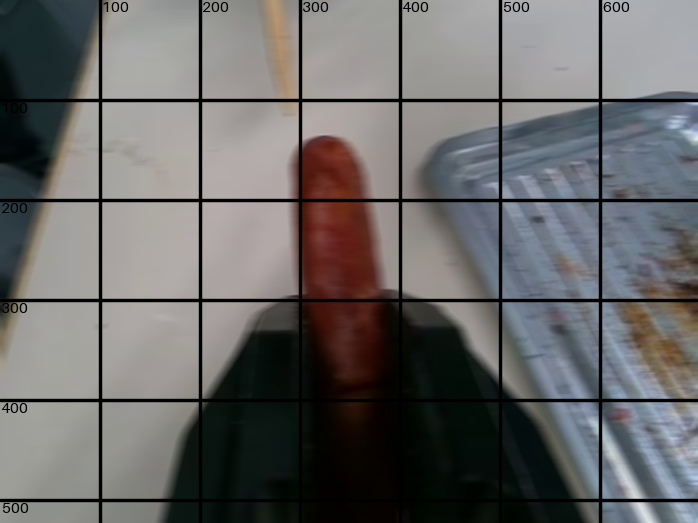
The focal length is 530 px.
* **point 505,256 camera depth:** 21.1 centimeters.
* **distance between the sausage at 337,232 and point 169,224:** 14.5 centimeters.
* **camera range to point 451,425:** 6.2 centimeters.
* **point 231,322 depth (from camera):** 20.0 centimeters.
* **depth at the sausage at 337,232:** 9.5 centimeters.
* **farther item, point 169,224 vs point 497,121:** Point 497,121.
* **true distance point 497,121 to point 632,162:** 6.2 centimeters.
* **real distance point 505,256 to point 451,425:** 15.9 centimeters.
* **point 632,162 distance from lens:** 23.7 centimeters.
